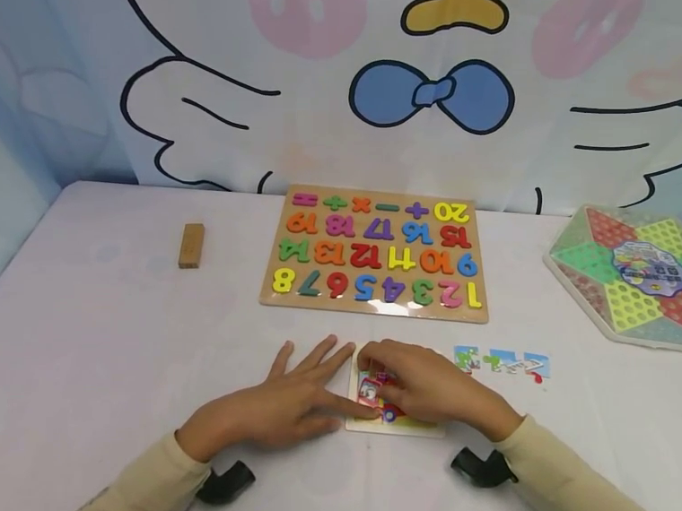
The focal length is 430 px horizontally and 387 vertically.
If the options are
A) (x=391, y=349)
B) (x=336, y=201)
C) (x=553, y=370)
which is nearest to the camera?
(x=391, y=349)

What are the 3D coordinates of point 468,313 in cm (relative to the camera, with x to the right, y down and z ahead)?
(16.8, 8.4, 56.9)

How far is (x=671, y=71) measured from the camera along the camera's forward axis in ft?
1.555

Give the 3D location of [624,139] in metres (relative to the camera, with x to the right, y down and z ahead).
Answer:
(0.382, -0.172, 0.559)

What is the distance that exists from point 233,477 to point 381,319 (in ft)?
0.811

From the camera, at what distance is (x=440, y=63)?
1.633ft

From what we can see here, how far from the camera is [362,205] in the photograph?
0.674m

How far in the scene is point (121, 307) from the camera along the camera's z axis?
0.562 meters

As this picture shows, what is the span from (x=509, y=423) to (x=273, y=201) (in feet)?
1.511

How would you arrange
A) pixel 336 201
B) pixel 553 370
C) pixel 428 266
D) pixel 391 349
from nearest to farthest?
pixel 391 349, pixel 553 370, pixel 428 266, pixel 336 201

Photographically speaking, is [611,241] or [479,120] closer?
[479,120]

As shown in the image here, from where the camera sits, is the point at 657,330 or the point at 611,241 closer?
the point at 657,330

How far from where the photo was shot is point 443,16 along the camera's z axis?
451 mm

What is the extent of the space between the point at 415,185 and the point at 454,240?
0.114m

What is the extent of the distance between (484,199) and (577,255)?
163 millimetres

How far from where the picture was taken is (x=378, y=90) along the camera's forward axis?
51.9 centimetres

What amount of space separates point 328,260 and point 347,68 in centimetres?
27.4

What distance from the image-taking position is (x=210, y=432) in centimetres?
39.8

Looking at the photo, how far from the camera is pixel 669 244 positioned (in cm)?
62.8

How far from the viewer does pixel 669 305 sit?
57.0 centimetres

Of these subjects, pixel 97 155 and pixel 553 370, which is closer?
pixel 553 370

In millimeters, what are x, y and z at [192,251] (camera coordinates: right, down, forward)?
(-203, -7, 609)

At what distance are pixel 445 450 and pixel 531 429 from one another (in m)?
0.111
